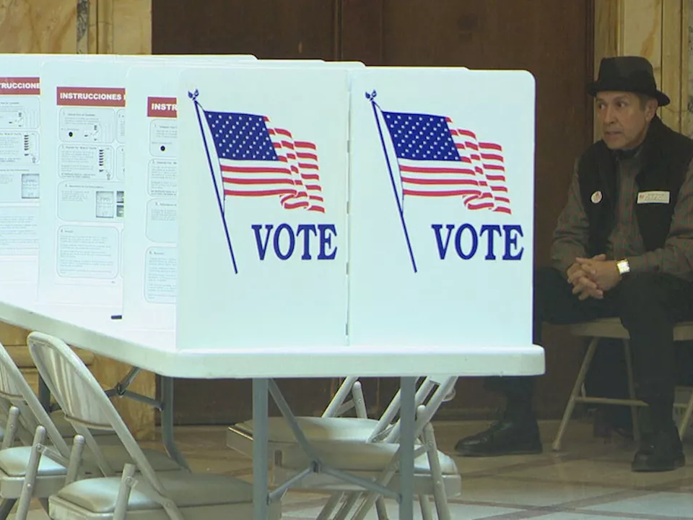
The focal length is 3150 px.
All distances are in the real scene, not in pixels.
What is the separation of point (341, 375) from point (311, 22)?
976 centimetres

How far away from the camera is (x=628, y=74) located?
544 inches

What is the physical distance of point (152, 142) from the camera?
6.58m

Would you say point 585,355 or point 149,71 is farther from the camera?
point 585,355

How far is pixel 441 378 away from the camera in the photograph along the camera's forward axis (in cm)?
725

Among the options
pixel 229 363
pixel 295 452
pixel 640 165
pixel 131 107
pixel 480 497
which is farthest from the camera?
pixel 640 165

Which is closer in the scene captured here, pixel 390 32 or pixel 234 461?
pixel 234 461

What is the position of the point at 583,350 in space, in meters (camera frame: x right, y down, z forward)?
(1.15, 0.44, 15.30)

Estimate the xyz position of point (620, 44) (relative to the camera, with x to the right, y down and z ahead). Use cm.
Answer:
(133, -104, 1525)

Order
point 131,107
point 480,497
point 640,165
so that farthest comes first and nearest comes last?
point 640,165
point 480,497
point 131,107

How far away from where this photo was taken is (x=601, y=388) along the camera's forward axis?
14799mm

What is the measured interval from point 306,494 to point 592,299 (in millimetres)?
2545

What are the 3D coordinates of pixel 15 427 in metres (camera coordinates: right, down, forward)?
(-0.87, 0.44, 8.25)

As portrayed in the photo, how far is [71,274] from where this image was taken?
7.67 metres

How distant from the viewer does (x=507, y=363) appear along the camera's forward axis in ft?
18.8

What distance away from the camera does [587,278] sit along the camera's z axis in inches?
531

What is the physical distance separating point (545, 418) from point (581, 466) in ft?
9.74

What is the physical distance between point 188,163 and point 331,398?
1025cm

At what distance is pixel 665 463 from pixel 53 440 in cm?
578

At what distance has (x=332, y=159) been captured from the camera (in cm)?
567

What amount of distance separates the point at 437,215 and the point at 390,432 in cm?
266

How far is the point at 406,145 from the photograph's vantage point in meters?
5.70

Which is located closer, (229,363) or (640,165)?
(229,363)
